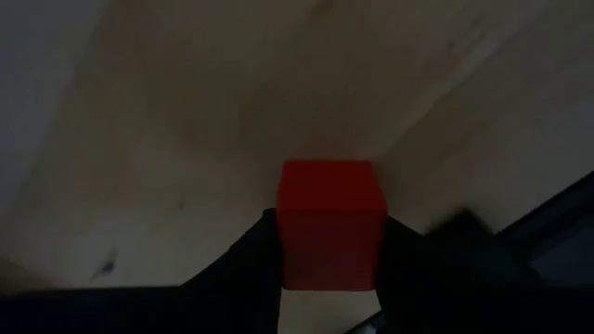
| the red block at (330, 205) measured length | 42 millimeters. |
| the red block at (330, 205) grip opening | 29 millimeters. |
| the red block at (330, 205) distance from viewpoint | 85 millimeters. |
